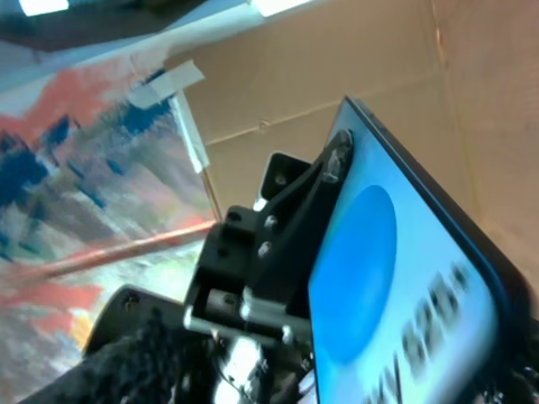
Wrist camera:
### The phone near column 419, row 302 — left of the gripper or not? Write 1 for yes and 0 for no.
0

